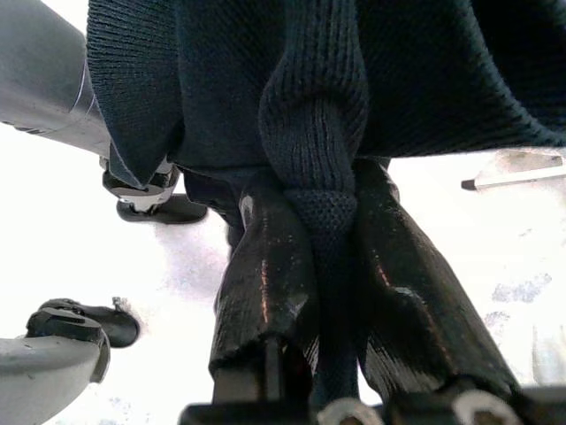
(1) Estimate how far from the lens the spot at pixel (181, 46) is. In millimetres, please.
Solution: 82
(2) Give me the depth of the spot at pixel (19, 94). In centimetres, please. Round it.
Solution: 20
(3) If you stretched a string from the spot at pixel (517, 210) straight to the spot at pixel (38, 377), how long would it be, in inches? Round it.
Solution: 39
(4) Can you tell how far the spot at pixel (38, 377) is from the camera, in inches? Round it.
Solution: 12
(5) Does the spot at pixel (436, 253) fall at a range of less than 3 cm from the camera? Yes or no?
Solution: no
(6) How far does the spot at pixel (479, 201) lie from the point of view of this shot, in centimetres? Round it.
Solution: 88
